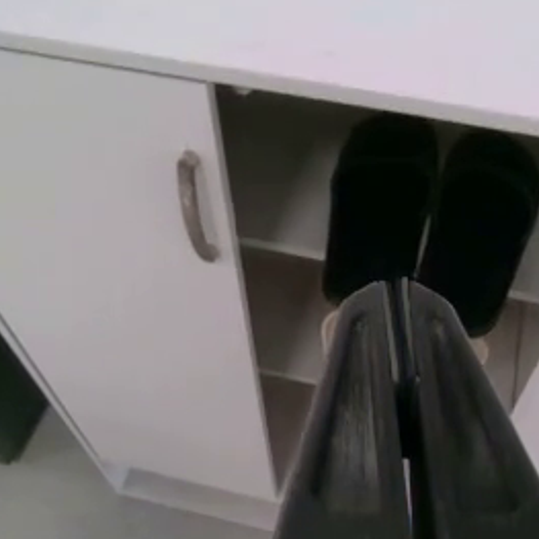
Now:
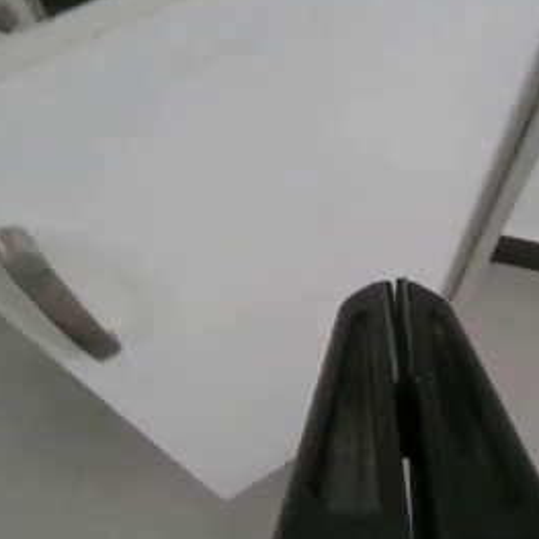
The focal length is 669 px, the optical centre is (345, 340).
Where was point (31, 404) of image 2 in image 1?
out of view
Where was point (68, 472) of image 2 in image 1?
out of view
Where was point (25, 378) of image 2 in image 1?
[101, 525]
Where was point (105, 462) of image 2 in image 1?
out of view
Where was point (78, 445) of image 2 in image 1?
out of view
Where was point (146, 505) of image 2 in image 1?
out of view
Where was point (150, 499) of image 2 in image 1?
out of view
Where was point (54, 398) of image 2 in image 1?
out of view
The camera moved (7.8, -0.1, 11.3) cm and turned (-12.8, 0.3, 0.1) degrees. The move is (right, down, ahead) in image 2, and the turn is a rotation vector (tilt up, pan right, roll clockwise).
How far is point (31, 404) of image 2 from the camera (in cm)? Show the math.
Same point in image 1: out of view, so can't triangulate
Depth ≈ 96.7 cm
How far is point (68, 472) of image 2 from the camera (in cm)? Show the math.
Same point in image 1: out of view, so can't triangulate
Depth ≈ 93.7 cm
